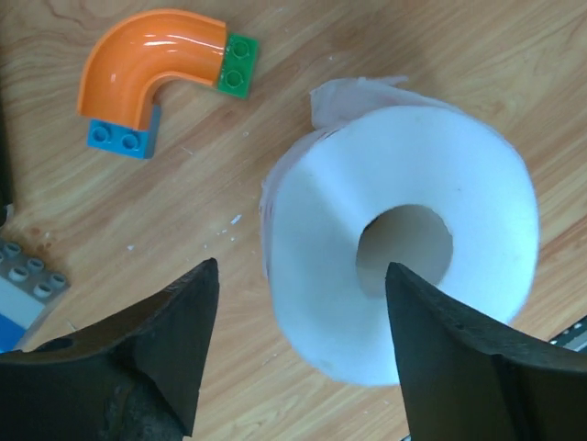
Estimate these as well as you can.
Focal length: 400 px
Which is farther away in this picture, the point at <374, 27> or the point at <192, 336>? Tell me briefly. Probably the point at <374, 27>.
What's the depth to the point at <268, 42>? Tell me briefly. It's about 237 millimetres away.
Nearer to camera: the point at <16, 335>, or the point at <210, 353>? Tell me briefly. Closer: the point at <16, 335>
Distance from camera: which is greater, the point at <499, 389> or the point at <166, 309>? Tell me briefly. The point at <166, 309> is further.
